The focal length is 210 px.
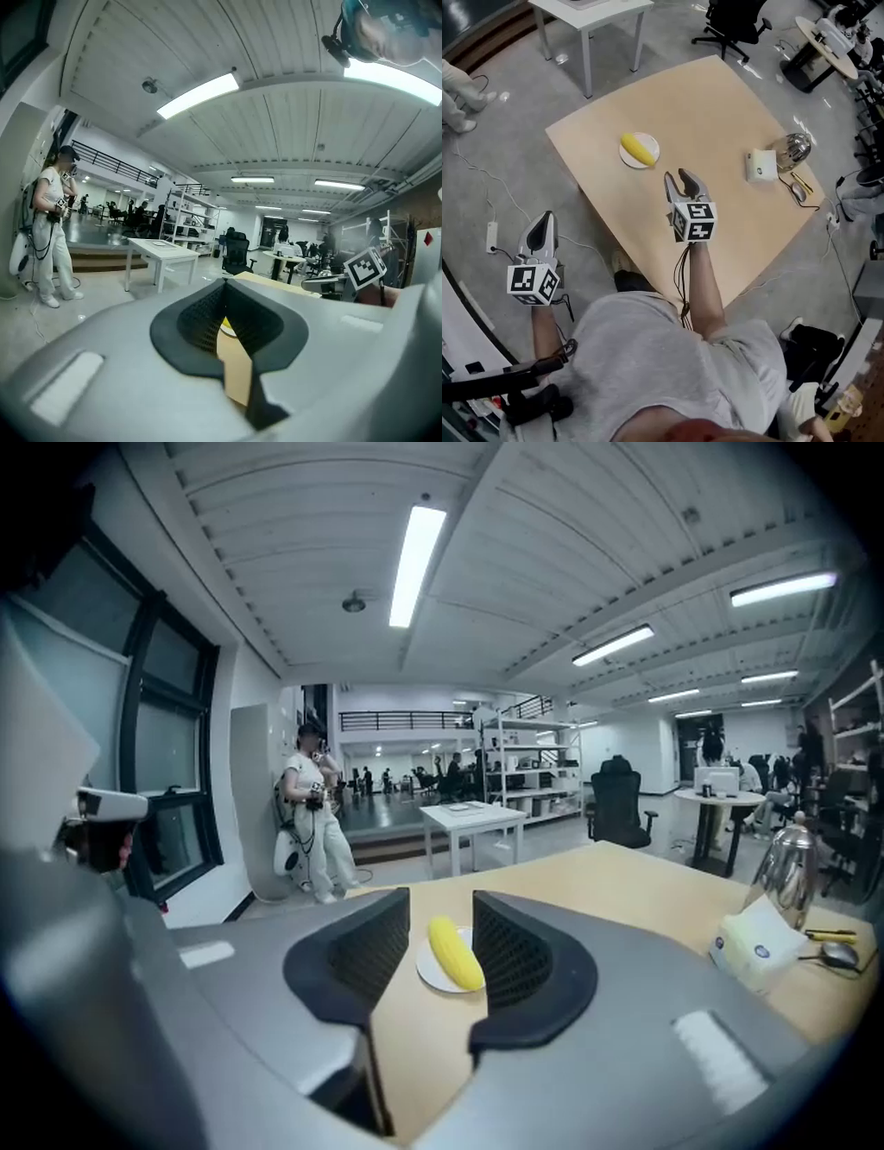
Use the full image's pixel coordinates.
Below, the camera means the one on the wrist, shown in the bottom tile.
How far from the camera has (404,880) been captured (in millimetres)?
2065

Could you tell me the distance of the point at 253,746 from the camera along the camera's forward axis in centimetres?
147.4

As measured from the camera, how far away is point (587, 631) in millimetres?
1871

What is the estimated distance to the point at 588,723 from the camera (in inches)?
170.50

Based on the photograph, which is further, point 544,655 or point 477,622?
point 544,655

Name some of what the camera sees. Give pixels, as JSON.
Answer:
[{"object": "corn cob", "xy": [454, 955]}]

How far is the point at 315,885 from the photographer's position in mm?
1559

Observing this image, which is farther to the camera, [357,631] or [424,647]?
[424,647]

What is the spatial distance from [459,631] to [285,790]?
2.62m

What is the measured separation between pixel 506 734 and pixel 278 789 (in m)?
3.13

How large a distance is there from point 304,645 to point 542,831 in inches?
177.13

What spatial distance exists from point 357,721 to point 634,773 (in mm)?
5148

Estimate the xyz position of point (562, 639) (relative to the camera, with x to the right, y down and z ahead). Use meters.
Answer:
(1.591, -1.964, 2.230)

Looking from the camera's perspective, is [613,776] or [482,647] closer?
[613,776]

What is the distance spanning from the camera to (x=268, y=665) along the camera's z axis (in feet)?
6.77

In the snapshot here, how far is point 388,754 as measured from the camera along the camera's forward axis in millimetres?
5034

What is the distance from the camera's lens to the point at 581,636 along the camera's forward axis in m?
2.01

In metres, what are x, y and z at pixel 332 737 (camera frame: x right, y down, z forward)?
(-2.615, -1.163, 4.461)
